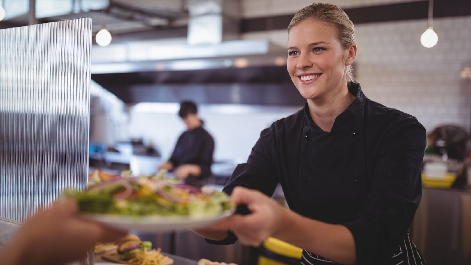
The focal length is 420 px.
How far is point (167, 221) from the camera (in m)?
0.834
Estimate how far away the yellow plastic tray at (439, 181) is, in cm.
378.7
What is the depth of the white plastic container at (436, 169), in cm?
378.9
